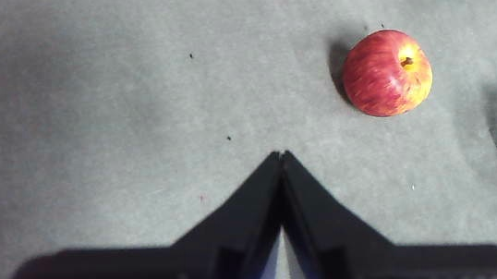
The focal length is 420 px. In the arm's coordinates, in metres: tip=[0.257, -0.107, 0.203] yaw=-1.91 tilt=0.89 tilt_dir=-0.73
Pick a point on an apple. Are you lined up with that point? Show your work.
Apple: pixel (387, 72)
Where the gripper would land if it went straight down: (161, 237)
Gap right in the image ≈ 0.161 m
Gap up in the image ≈ 0.131 m
Image right, in the arm's axes = (cos(yaw), sin(yaw)) = (cos(-1.91), sin(-1.91)) = (-0.333, -0.943)
Image up, in the arm's axes = (-sin(yaw), cos(yaw)) = (0.943, -0.333)
Move = gap right × image right + gap up × image up = 0.161 × (-0.333, -0.943) + 0.131 × (0.943, -0.333) = (0.070, -0.195) m
Goal = tip + move = (0.257, -0.107) + (0.070, -0.195) = (0.327, -0.302) m
Distance to move = √(0.070² + (-0.195)²) = 0.207 m
Lined up (within 0.02 m)? 0.207 ≥ 0.02, so no
